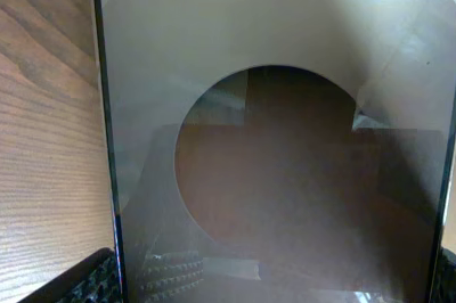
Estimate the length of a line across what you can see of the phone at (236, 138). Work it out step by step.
True size: about 7.7 cm
Opposite edges: (107, 138), (455, 138)
Apparent size = 455 - 107 = 348 px
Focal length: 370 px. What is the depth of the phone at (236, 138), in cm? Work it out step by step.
Depth = focal length * true size / apparent size = 370 * 7.7 / 348 = 8.2 cm
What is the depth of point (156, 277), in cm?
9.1
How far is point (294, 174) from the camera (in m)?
0.084
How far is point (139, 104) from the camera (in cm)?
8.1
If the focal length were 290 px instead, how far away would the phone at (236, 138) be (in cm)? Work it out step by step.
Depth = focal length * true size / apparent size = 290 * 7.7 / 348 = 6.4 cm
